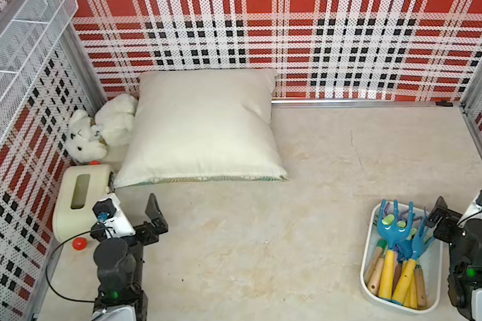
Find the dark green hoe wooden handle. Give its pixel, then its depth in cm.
(422, 301), 83.2 cm
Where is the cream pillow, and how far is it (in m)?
(187, 126), 1.025 m
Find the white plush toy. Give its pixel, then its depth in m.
(90, 138), 1.050 m
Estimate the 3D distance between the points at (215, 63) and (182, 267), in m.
0.604
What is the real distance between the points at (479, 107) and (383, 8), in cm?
48.7
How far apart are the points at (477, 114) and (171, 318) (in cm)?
107.6
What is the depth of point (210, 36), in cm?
110.3
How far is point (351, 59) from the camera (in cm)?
117.8
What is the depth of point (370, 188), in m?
1.045
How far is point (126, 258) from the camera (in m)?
0.659
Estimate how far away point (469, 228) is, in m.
0.691
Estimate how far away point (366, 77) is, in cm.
124.1
